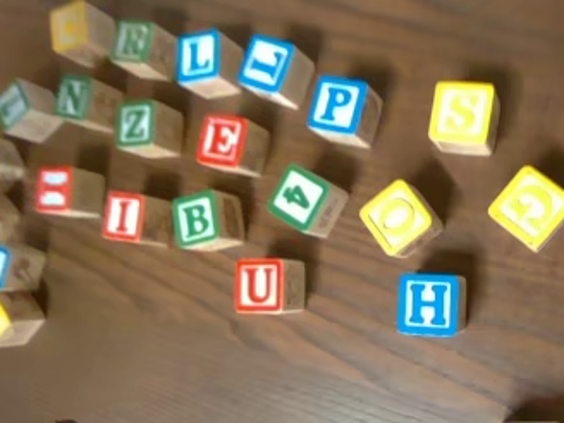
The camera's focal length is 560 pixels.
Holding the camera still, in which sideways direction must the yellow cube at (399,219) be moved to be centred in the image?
left
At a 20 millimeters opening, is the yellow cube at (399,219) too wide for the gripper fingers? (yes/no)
yes
